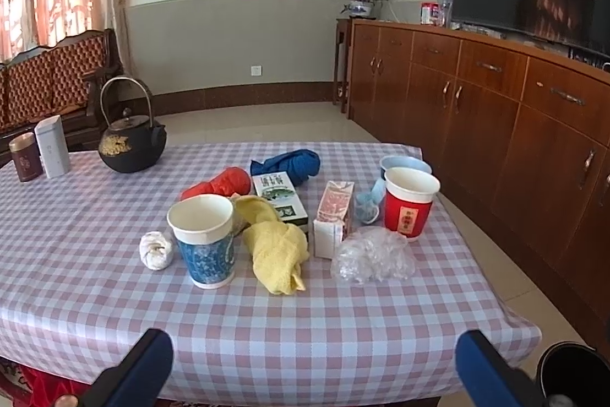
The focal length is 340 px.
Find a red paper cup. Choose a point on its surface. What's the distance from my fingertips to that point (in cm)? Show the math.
Where the fingertips would meet: pixel (309, 322), depth ≈ 13.1 cm
Red paper cup: pixel (410, 202), depth ≈ 39.1 cm
Ahead = object depth - fingertip depth = 39.1 - 13.1 = 26.0 cm
Right of the fingertips ≈ 12.1 cm
Down from the fingertips ≈ -7.4 cm
Straight-line distance = √(ahead² + right² + down²) = √(26.0² + 12.1² + (-7.4)²) = 29.6 cm
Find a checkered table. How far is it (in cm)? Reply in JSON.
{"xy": [62, 279], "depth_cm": 35.0}
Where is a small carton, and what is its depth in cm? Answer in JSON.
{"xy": [336, 218], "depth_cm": 38.7}
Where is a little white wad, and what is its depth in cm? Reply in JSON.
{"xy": [157, 250], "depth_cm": 37.5}
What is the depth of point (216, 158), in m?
0.648
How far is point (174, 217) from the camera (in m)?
0.325
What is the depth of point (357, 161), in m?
0.640
